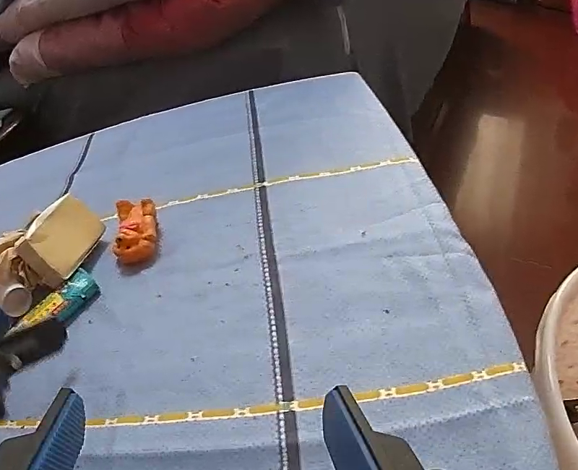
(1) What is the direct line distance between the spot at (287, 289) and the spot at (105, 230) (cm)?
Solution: 13.3 cm.
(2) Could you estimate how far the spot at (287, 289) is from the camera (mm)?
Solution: 224 mm.
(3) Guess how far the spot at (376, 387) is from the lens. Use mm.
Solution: 176 mm.
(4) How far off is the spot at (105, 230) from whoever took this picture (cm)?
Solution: 27.3 cm.
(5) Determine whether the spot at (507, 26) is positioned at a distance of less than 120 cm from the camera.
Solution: No.
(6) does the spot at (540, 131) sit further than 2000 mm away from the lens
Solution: No.
